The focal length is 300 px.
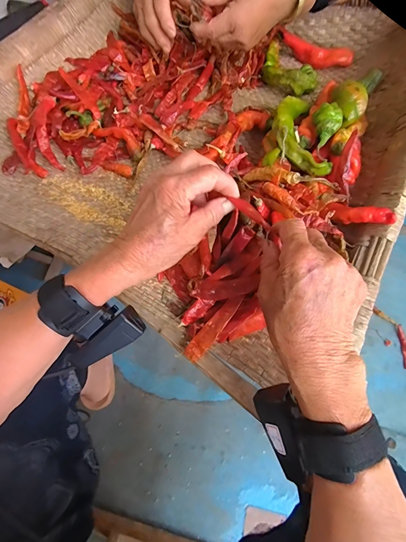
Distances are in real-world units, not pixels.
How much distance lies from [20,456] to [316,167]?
44.4cm

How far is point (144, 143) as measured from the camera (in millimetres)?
452

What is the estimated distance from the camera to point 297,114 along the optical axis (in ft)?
1.339

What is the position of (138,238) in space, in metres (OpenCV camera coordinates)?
(-0.053, -0.027, 0.247)

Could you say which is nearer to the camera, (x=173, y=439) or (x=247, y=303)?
(x=247, y=303)

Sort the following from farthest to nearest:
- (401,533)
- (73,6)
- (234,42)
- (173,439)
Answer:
(173,439), (73,6), (234,42), (401,533)

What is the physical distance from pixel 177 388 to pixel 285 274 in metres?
0.555

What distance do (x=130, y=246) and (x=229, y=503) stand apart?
63.2 cm

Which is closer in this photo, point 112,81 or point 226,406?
point 112,81

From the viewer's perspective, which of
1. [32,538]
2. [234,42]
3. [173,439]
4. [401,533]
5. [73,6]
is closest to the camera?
[401,533]

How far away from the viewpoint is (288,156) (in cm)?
38.1

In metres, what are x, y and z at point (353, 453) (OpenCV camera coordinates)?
(0.094, 0.114, 0.188)

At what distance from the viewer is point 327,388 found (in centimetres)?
20.5

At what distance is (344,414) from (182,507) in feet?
1.902

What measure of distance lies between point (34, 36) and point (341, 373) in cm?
61.2

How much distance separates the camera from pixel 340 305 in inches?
8.77

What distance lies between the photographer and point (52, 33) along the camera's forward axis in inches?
18.84

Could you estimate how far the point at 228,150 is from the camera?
1.344 feet

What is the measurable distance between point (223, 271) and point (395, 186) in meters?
0.210

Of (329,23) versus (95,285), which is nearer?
(95,285)

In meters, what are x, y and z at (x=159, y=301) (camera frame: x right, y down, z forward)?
(-0.052, 0.037, 0.360)

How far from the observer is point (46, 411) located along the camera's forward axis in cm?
32.4

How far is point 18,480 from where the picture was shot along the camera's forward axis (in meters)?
0.293
